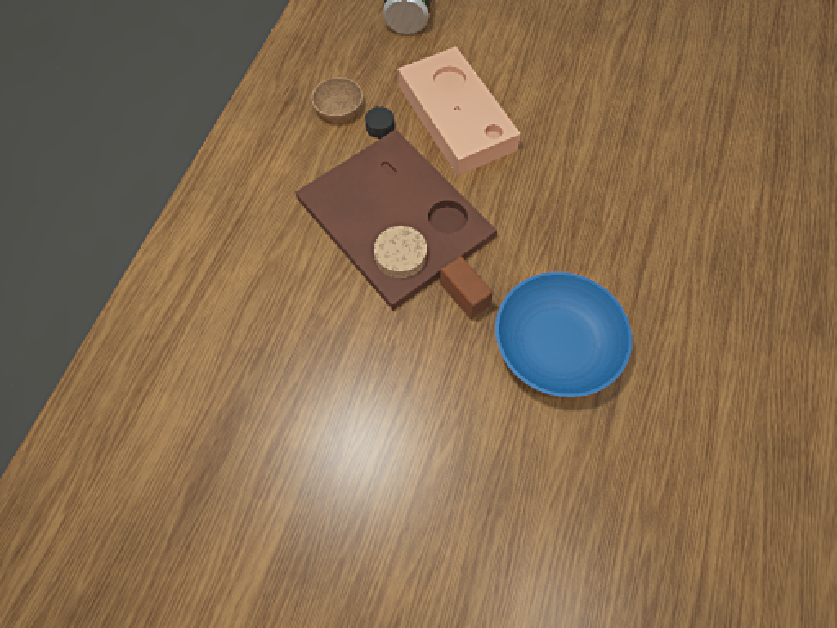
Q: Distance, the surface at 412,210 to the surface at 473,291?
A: 115 mm
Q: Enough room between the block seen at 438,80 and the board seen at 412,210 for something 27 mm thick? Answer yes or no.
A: No
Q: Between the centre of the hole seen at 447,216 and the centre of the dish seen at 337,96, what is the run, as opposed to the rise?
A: 189 mm
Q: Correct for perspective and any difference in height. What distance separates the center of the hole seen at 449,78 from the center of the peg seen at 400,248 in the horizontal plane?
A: 217 mm
